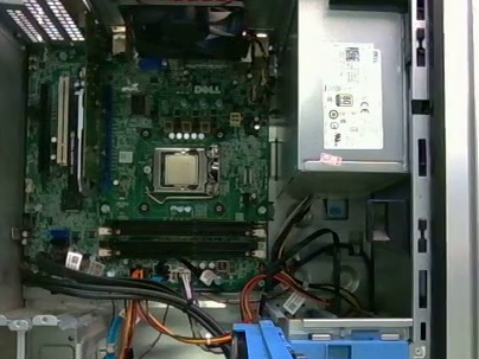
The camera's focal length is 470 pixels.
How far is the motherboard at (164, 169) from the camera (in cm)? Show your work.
Real span ≈ 24.1 cm
Edge pixels: (27, 164), (268, 174)
Span in pixels = sqrt((268 - 27)^2 + (174 - 164)^2) = 241 px
Depth = focal length * real span / span in pixels = 470 * 24.1 / 241 = 47.0 cm
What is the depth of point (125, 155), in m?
0.467
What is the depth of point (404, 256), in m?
0.347
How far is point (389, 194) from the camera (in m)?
0.381
